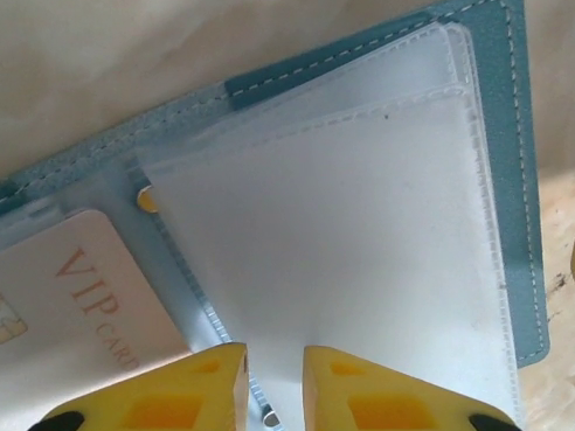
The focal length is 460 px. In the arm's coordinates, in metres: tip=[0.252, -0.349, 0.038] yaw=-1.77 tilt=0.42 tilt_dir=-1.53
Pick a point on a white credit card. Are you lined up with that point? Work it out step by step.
White credit card: pixel (55, 318)
Going straight down, the gripper lands at: (258, 337)
Gap right in the picture ~ -0.039 m
Gap up in the picture ~ 0.013 m
Picture right, in the arm's axes = (cos(yaw), sin(yaw)) = (cos(-1.77), sin(-1.77)) = (-0.198, -0.980)
Picture up, in the arm's axes = (-sin(yaw), cos(yaw)) = (0.980, -0.198)
Move = gap right * picture right + gap up * picture up = -0.039 * (-0.198, -0.980) + 0.013 * (0.980, -0.198) = (0.020, 0.036) m
New position = tip + move = (0.252, -0.349) + (0.020, 0.036) = (0.272, -0.313) m
Distance to move = sqrt(0.020**2 + 0.036**2) = 0.041 m
Lined up (within 0.02 m)? 0.041 >= 0.02, so no
